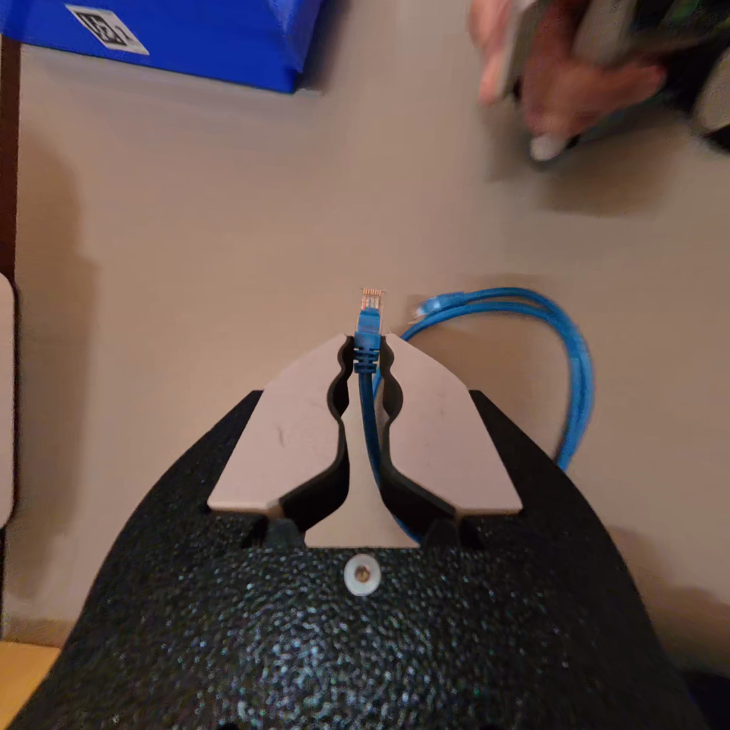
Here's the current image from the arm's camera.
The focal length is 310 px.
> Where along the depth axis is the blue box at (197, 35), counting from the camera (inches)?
8 inches
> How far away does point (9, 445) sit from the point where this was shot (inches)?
10 inches
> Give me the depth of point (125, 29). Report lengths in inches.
8 inches
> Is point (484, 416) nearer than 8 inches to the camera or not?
yes
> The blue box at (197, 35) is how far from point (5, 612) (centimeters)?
47 centimeters
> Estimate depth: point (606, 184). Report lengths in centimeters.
21 centimeters
